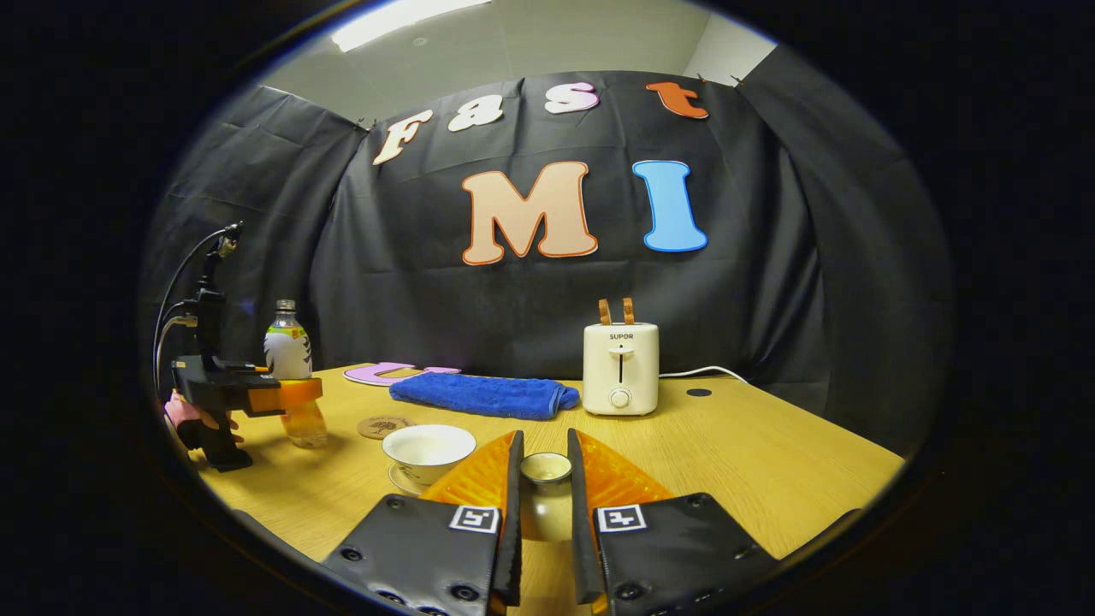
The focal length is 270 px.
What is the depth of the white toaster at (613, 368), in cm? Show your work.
Physical span ≈ 12.7 cm
Edges: (583, 368), (658, 368)
Span in the image = 658 - 583 = 75 px
Depth = focal length * physical span / span in the image = 270 * 12.7 / 75 = 45.7 cm
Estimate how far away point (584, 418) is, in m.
0.440
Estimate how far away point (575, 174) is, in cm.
71.7
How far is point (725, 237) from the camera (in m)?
0.611
